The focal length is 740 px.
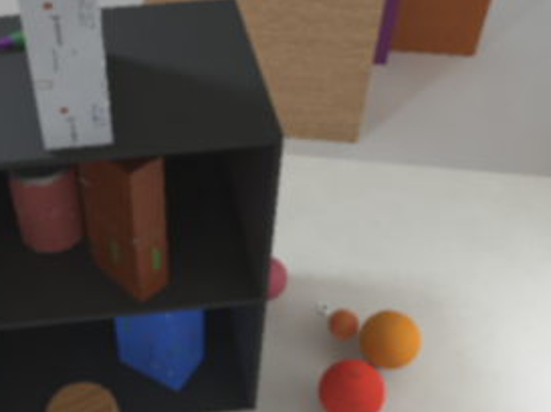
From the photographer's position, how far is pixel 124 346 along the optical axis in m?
0.950

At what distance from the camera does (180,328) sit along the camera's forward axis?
87.7 cm

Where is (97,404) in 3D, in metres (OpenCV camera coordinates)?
(-0.199, 0.225, 0.804)

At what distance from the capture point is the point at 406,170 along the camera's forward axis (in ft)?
4.388

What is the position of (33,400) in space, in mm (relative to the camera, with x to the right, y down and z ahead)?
(-315, 255, 921)

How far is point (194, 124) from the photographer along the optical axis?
2.187 feet

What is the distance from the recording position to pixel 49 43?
22.18 inches

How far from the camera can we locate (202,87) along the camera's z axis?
710 millimetres

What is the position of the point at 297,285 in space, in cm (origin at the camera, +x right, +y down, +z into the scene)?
(3.2, 12.0, 111.9)

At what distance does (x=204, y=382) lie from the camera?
0.967 metres

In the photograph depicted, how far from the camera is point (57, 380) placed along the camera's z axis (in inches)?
37.29

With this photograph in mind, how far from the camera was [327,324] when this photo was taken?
103.9 centimetres
